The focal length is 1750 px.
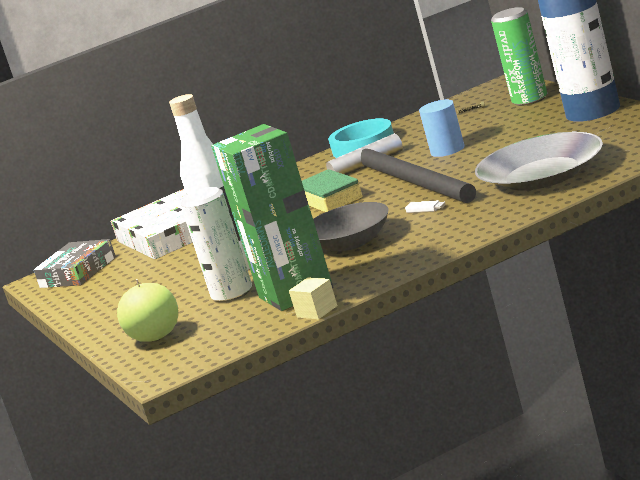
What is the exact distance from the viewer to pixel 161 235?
2348 mm

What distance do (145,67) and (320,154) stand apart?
366mm

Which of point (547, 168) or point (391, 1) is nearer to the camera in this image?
point (547, 168)

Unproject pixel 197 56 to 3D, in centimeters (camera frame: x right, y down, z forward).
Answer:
(-19.6, -29.4, 280.6)

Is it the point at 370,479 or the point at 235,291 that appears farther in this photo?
the point at 370,479

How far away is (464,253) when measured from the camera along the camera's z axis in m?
2.063

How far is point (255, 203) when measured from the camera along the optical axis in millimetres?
2010

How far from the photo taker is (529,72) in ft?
8.217

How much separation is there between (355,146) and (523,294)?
4.239 ft

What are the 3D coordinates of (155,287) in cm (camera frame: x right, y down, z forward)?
(-19.4, 5.6, 206.2)

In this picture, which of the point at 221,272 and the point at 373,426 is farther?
the point at 373,426

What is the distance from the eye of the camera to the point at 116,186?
2.791m

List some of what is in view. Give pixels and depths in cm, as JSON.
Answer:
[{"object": "hammer", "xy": [401, 169], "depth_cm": 234.7}, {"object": "plug", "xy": [424, 206], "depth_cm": 222.6}]

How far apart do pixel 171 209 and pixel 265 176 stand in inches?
17.36

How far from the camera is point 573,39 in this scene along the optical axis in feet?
7.697

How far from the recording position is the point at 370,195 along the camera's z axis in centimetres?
235.0

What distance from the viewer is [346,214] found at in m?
2.242

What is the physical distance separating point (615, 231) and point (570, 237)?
0.143 metres
